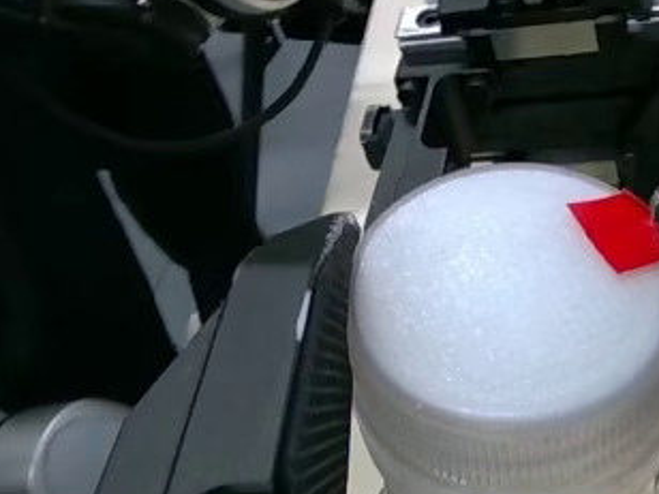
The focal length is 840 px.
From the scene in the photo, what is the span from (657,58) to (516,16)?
0.027 meters

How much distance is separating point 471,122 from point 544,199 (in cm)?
7.5

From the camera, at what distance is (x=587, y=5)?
0.143 metres

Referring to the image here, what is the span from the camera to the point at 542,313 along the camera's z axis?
3.31 inches

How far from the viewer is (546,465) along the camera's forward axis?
81 mm

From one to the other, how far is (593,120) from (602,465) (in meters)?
0.097

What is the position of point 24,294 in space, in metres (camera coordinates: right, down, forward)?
(-0.265, 0.039, 0.776)

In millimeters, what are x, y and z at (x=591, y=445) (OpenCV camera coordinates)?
(25, 19, 80)

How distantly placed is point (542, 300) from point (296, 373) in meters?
0.030

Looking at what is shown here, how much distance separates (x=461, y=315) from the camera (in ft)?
0.283

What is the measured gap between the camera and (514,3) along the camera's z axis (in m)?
0.150

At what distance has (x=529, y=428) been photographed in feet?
0.256

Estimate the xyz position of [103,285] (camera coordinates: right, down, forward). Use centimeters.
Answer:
(-21.2, 3.5, 83.2)

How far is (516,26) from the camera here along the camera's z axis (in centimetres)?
15.1

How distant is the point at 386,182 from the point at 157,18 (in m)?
0.174

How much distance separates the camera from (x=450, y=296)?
0.088 meters

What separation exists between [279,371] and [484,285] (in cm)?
2.9

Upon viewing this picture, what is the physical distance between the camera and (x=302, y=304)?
0.076 meters
